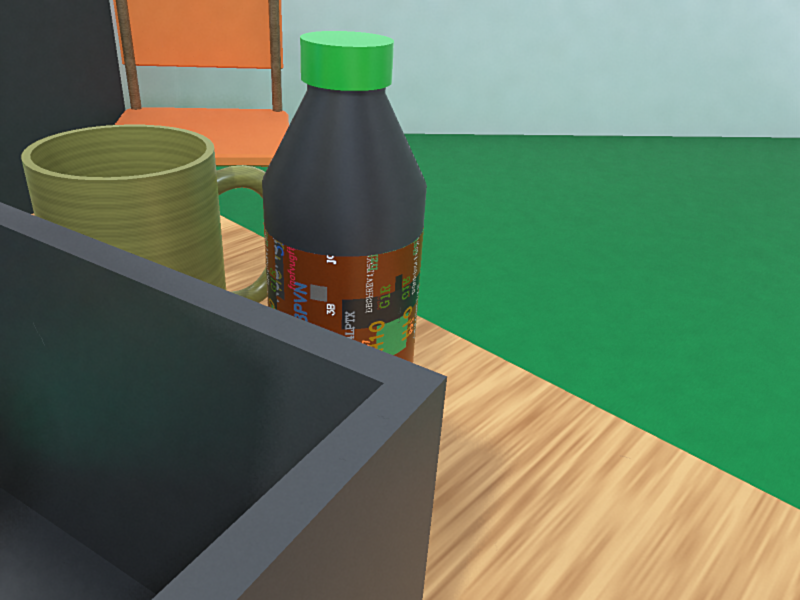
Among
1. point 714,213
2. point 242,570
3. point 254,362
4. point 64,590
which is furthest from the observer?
point 714,213

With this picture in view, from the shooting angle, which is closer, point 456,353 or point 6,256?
point 6,256

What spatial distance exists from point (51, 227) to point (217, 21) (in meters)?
1.787

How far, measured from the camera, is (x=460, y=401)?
12.17 inches

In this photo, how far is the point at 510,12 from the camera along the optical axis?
318.7 cm

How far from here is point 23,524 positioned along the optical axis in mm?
232

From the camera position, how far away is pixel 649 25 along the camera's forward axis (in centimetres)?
332.0

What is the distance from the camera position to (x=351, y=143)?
0.699 feet

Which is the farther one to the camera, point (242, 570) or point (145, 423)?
point (145, 423)

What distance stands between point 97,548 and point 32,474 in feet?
0.109

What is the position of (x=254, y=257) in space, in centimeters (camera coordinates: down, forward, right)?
(-2.7, 42.4, -9.2)

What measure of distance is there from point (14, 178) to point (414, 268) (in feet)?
5.784

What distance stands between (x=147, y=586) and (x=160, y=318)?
0.111 m

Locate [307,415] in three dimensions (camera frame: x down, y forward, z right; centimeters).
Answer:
(2.3, 13.5, -1.9)

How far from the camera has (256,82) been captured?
3.168 meters

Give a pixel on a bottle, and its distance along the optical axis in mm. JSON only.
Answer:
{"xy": [346, 200], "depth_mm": 214}

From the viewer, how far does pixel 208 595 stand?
0.081 metres

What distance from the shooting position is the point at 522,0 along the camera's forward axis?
3169 millimetres
